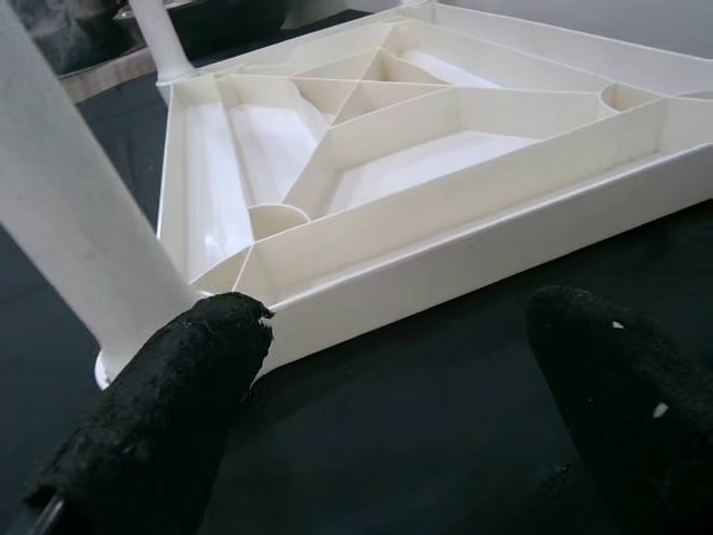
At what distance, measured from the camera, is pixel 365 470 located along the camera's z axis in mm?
153

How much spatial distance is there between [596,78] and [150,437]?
0.277 metres

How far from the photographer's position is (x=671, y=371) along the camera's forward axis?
64 millimetres

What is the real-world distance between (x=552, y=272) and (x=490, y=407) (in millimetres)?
70

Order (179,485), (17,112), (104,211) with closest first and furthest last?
(179,485) < (17,112) < (104,211)

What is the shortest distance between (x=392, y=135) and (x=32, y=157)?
206 millimetres

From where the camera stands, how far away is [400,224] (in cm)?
20.4

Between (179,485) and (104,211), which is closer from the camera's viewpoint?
(179,485)

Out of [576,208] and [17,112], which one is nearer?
[17,112]

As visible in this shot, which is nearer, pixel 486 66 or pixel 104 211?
pixel 104 211

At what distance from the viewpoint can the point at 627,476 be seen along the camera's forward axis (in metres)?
0.068

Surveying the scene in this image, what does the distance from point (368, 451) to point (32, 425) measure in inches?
5.77

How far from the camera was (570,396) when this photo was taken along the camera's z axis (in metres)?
0.085

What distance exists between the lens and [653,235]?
20.0 cm

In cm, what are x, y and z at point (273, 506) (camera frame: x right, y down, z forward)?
(-2.9, 7.7, 14.8)

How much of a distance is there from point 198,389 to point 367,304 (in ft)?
0.348

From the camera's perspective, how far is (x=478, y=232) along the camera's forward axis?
16.4cm

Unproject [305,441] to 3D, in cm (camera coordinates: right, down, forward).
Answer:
(-2.0, 6.1, 16.3)

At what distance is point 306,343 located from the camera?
17.7cm

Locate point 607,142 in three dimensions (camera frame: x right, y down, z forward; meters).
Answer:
(0.111, -0.058, 0.207)

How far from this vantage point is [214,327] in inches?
3.03

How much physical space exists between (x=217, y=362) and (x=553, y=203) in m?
0.134

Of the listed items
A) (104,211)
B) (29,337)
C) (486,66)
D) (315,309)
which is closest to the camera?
(104,211)
